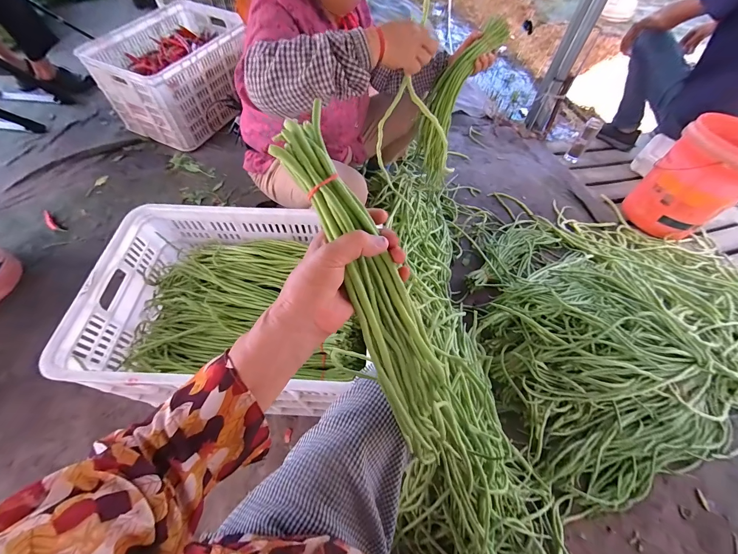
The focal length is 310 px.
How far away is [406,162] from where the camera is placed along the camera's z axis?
1.38 meters

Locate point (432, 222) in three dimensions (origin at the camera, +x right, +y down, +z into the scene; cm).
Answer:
(21.6, -18.4, 106.2)

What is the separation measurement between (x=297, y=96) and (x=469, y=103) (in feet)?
4.83

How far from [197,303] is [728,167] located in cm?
161.3

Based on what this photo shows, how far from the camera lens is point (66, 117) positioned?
1.60m

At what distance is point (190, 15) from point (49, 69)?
826 millimetres

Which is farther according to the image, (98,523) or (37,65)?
(37,65)

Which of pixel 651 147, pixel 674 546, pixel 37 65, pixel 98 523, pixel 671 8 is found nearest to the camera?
pixel 98 523

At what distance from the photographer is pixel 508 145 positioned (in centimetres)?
155.8

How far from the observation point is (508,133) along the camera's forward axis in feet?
5.29

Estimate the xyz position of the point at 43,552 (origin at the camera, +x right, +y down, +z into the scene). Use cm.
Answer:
(-16.9, 14.3, 16.4)

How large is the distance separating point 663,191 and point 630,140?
1.746 ft

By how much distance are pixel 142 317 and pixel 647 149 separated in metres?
2.10

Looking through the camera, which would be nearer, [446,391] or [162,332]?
[446,391]

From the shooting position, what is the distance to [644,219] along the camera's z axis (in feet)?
4.01

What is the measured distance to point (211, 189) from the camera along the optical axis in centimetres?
131.4

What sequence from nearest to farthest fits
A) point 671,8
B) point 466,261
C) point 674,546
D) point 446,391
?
point 446,391 → point 674,546 → point 466,261 → point 671,8

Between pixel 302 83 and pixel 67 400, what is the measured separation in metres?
1.00

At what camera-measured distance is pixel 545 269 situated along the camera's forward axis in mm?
1009

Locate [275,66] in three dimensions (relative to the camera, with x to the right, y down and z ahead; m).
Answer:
(-0.158, -0.356, 0.532)

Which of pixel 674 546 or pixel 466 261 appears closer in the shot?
pixel 674 546

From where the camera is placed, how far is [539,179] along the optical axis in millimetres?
1353

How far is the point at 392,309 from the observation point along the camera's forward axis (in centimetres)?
29.7
